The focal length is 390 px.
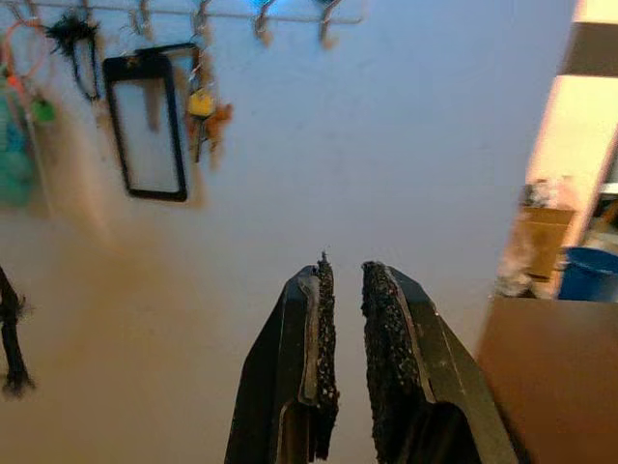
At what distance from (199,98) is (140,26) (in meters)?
0.070

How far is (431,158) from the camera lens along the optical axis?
31.9cm

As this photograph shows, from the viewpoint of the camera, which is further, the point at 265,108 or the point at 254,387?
the point at 265,108

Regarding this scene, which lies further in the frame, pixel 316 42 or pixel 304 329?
pixel 316 42

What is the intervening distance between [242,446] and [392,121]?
289mm

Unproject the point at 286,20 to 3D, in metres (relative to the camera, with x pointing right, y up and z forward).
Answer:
(-0.016, 0.154, 0.296)

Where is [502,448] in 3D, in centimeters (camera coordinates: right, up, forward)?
(3.1, -3.6, 6.1)

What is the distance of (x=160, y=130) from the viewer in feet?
1.115

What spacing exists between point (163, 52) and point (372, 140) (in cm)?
18.3

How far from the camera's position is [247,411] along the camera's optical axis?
67 millimetres

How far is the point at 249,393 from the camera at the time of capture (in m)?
0.070

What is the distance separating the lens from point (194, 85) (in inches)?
12.55

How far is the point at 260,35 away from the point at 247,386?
29.1 cm

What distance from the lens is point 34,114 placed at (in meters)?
0.347

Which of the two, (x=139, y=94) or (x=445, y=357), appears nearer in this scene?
(x=445, y=357)

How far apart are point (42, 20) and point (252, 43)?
6.89 inches

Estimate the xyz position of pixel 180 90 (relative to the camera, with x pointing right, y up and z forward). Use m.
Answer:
(-0.106, 0.110, 0.322)

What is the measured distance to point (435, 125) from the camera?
0.311 meters

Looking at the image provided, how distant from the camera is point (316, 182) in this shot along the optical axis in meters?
0.337

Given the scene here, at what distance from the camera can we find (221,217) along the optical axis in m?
0.362

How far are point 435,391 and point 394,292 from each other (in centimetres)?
2.7
